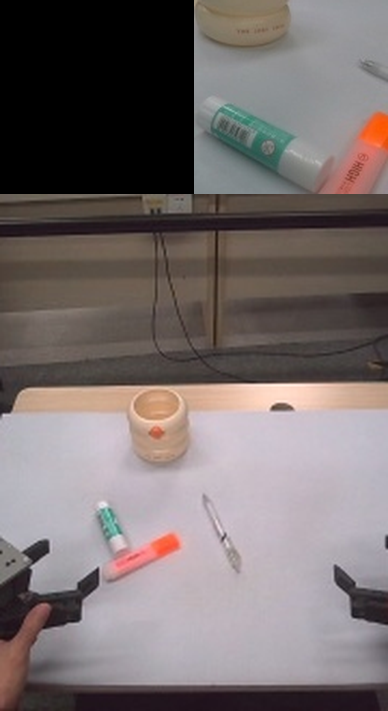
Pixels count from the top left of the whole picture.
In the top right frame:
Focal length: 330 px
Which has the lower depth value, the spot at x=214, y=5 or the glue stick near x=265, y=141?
the glue stick near x=265, y=141
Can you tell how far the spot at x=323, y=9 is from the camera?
45.8 cm
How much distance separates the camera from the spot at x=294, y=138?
20.8 cm
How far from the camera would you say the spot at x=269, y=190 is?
20.2 cm
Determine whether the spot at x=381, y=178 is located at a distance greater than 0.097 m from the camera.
yes
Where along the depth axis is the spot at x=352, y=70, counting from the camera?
33.1 cm
